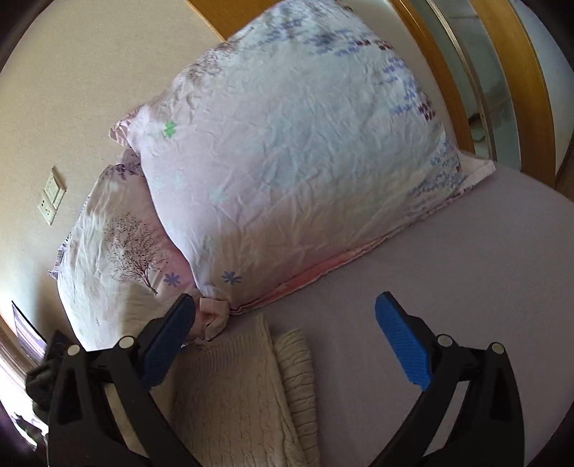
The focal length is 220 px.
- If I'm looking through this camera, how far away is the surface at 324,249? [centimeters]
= 25.3
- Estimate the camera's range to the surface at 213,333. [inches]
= 11.7
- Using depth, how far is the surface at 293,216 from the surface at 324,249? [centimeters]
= 5.7
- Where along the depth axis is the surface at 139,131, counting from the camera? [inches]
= 10.8
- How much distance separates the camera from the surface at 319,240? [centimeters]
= 24.3
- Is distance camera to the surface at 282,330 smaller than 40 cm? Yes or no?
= Yes
